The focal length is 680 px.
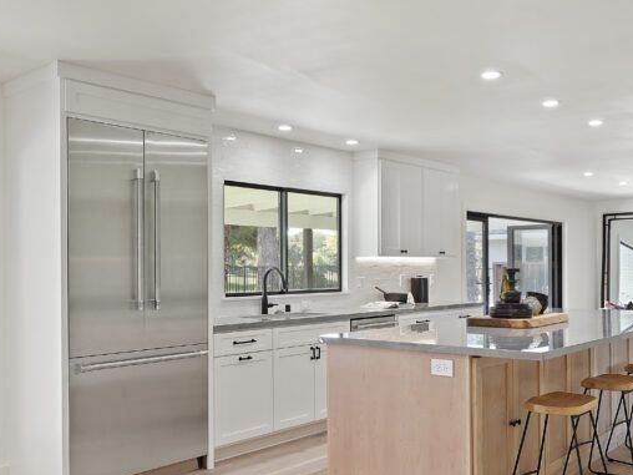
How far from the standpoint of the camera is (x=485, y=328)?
416cm

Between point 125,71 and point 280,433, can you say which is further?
point 280,433

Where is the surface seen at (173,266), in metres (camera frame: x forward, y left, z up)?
(4.43, 0.89, -0.19)

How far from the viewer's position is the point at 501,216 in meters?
9.12

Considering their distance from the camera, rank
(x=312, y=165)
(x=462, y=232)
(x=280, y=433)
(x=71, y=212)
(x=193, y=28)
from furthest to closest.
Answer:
(x=462, y=232) → (x=312, y=165) → (x=280, y=433) → (x=71, y=212) → (x=193, y=28)

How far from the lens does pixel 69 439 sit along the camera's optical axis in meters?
3.93

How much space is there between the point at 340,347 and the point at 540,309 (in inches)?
61.8

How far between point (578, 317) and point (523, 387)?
150 cm

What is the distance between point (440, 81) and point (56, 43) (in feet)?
7.06

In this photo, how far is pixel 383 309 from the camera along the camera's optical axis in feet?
20.2

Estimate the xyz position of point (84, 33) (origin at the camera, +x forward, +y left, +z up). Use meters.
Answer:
(3.49, 1.12, 0.99)

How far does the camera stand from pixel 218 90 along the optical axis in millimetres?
4512

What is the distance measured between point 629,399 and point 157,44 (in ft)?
13.7

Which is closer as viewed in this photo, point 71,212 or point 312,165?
point 71,212

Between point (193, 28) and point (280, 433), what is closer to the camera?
point (193, 28)

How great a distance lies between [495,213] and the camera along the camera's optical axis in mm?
8927

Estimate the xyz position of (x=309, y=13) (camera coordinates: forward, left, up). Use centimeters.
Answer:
(316, 2, 101)

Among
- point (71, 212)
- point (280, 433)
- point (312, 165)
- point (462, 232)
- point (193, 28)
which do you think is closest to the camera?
point (193, 28)

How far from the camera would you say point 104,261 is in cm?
413

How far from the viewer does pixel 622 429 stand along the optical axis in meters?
4.84

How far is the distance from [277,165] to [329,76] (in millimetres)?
1889

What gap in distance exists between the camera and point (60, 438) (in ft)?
12.8

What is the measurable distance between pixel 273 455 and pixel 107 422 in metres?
1.29
